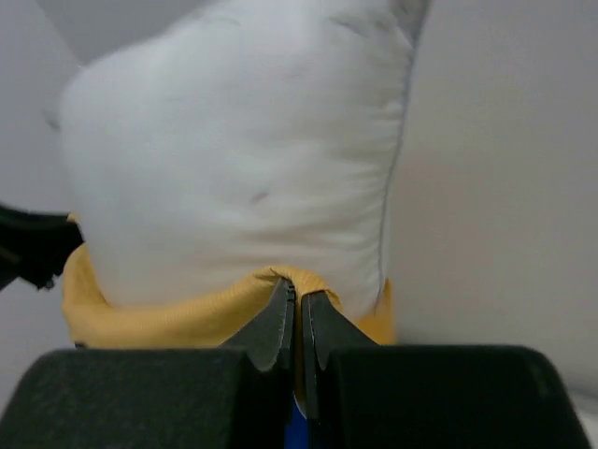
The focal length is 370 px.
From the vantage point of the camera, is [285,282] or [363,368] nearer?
[363,368]

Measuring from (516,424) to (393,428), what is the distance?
0.01 m

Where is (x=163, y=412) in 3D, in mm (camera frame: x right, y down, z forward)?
(-12, 16, 31)

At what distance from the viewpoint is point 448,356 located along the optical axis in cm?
3.4

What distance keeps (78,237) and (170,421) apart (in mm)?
479

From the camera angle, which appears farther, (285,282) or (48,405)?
(285,282)

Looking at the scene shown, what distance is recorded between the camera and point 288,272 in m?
0.14

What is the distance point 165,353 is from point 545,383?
3.4 centimetres

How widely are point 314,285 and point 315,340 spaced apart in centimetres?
4.6

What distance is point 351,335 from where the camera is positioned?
86 mm

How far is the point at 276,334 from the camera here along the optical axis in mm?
87

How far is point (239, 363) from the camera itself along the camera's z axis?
36mm

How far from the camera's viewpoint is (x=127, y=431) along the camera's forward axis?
30 millimetres

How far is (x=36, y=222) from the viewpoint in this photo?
0.40 meters

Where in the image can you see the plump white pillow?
(244,159)

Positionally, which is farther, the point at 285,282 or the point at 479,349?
the point at 285,282

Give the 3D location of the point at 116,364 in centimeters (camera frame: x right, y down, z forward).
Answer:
(-1.7, 1.3, 3.3)

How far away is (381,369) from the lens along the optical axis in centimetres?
3.3
